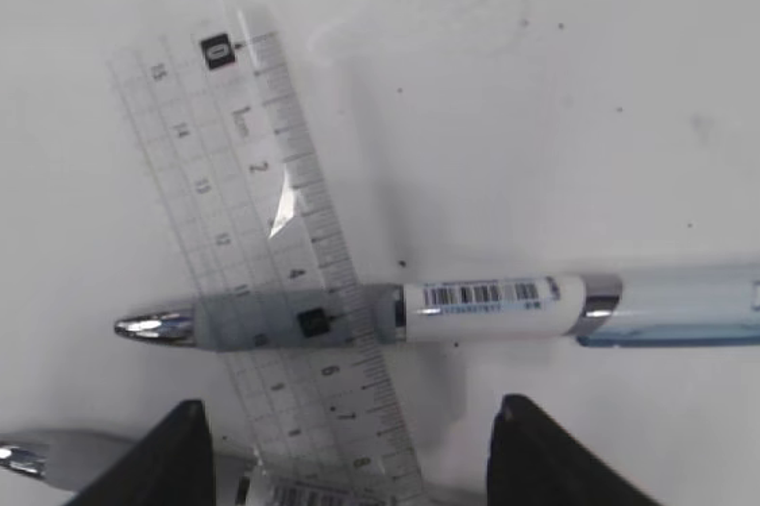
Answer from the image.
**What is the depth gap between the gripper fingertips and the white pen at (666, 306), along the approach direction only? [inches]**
0.4 in

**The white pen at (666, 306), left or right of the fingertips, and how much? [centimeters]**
6.0 cm right

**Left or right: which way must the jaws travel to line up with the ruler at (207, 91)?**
left

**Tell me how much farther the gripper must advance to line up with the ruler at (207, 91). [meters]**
0.018 m

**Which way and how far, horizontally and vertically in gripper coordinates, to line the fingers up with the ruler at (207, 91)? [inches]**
0.9 in left, 2.2 in up

